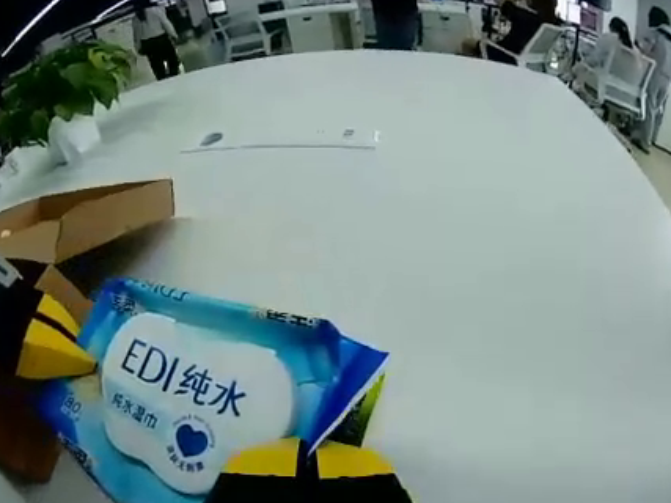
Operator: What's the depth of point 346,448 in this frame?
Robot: 96 mm
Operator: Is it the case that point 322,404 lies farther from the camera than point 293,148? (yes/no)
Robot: no
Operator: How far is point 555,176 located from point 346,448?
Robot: 389 mm
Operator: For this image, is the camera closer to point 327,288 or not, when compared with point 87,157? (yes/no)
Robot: yes
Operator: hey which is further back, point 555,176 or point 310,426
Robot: point 555,176
